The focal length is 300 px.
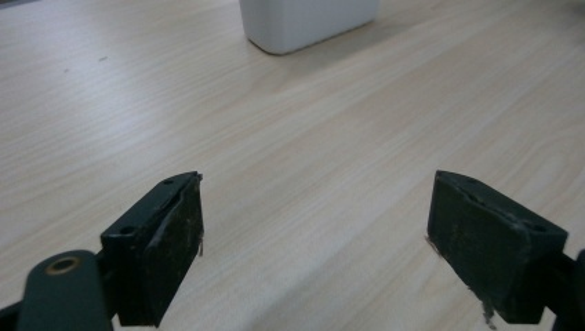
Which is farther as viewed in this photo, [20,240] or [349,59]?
[349,59]

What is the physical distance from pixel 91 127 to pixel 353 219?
0.203 meters

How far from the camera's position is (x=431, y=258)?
0.528 feet

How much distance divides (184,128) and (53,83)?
0.141 metres

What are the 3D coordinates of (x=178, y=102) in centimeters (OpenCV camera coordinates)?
(-9.3, -5.2, 24.4)

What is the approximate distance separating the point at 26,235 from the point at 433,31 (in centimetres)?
39.1

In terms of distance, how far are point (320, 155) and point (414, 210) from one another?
70 millimetres

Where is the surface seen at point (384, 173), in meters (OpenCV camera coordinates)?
(0.061, 0.005, 0.199)

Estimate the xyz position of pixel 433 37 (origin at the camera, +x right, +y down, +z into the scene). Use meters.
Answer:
(0.150, -0.136, 0.316)

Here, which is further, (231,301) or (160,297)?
(231,301)

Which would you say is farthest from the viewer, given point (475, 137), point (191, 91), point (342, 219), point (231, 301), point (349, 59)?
point (349, 59)

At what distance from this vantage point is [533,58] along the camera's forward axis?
29.2cm

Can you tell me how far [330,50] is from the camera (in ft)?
0.976

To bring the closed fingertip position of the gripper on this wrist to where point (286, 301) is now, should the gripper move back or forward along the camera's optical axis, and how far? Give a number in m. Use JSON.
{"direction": "forward", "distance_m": 0.033}

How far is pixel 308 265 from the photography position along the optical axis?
0.518ft

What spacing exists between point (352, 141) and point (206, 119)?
0.112 metres

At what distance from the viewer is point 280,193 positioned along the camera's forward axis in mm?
187

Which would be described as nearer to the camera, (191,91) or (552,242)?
(552,242)

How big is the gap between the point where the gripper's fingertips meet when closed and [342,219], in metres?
0.070

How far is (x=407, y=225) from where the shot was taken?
17.3 cm

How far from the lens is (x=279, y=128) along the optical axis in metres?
0.225

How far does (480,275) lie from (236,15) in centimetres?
35.7

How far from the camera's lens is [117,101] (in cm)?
24.4

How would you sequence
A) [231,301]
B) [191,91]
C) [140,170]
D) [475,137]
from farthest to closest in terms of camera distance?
[191,91] > [475,137] > [140,170] > [231,301]

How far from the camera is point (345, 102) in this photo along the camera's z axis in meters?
0.245

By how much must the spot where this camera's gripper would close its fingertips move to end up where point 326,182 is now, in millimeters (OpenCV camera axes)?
(12, 3, 79)

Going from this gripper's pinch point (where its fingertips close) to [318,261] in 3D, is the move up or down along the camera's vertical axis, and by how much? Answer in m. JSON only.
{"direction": "down", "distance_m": 0.043}
